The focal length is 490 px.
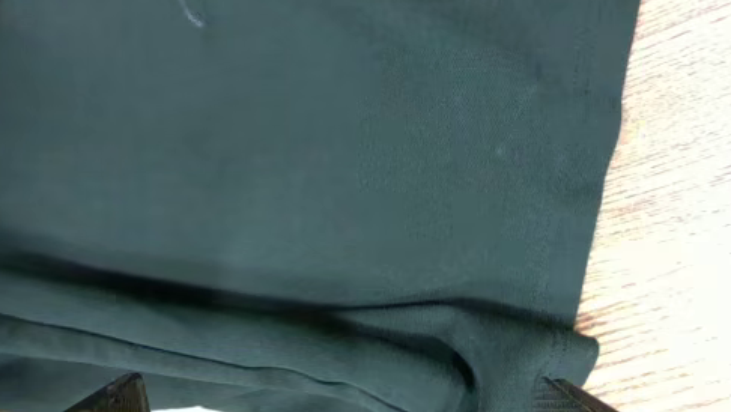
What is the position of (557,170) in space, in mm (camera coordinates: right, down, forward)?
(76, -14, 197)

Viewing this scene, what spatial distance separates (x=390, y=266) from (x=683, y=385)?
0.131 metres

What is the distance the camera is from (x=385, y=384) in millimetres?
224

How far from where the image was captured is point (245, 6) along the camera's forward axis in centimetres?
21.0

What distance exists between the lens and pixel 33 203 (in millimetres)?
252

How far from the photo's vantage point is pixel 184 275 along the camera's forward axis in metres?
0.241

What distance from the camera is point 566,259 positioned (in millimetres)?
202

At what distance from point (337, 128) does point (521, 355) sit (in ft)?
0.413

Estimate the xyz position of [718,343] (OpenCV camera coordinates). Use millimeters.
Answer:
(141, 55, 196)

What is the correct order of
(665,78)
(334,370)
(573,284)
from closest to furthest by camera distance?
(665,78) → (573,284) → (334,370)

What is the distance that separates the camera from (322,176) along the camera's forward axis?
0.712 feet

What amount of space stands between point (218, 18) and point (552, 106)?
14.5 cm

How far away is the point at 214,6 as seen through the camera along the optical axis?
0.213 m

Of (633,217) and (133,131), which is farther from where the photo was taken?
(133,131)

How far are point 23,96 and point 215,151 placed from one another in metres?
0.109

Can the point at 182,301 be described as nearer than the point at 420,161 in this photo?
No

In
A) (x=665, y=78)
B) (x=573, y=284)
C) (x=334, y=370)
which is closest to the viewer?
(x=665, y=78)

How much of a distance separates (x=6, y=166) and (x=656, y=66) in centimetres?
30.6

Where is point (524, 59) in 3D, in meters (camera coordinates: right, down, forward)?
(0.061, -0.057, 0.192)

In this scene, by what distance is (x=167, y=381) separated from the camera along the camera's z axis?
0.252 metres

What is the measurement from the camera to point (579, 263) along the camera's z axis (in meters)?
0.201

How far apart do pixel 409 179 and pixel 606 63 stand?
0.086m

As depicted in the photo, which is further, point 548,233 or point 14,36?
point 14,36
